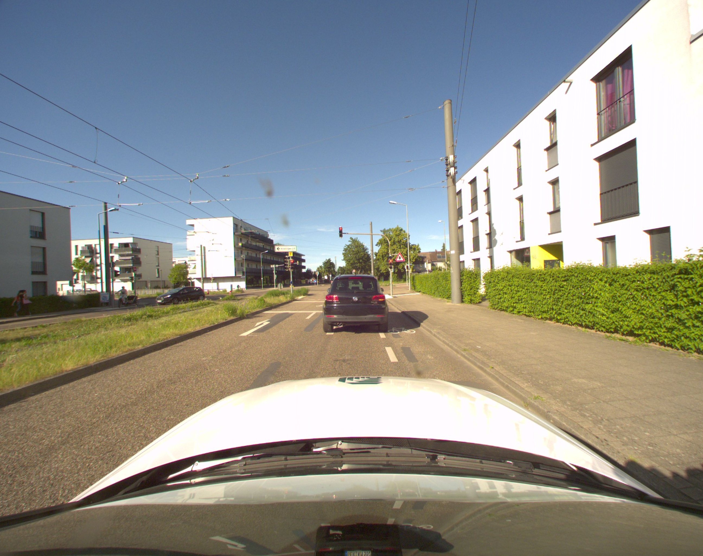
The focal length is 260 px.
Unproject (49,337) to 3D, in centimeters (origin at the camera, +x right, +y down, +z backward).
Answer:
(-968, 191, -830)

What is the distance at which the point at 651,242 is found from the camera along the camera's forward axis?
7.97m

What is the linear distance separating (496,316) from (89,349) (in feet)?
35.5

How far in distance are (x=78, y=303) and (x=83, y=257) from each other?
43.1 meters

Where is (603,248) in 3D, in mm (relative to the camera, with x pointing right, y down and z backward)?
(8905, -985, -9484)

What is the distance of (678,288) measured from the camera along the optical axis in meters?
4.23

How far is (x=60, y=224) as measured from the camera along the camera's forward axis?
23430 millimetres

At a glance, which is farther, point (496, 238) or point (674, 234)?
point (496, 238)

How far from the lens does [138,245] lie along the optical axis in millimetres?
62677

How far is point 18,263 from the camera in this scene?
20372mm

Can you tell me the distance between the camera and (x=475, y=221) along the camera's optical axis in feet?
63.7

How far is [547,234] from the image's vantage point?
39.3ft

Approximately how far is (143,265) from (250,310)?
70.4m

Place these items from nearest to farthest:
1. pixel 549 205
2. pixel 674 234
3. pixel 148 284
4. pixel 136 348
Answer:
pixel 136 348
pixel 674 234
pixel 549 205
pixel 148 284

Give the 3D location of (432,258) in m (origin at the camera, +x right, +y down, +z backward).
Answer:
(21.89, -5.23, -75.38)

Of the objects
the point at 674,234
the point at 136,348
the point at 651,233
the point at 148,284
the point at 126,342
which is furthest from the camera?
the point at 148,284

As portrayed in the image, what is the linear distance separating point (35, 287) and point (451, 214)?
3239 centimetres

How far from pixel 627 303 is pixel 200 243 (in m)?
67.9

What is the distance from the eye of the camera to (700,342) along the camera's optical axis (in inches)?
163

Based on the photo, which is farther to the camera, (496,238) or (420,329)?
(496,238)

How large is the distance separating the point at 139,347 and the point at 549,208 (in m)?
15.4

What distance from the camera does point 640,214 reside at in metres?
8.05

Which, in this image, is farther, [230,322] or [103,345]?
[230,322]
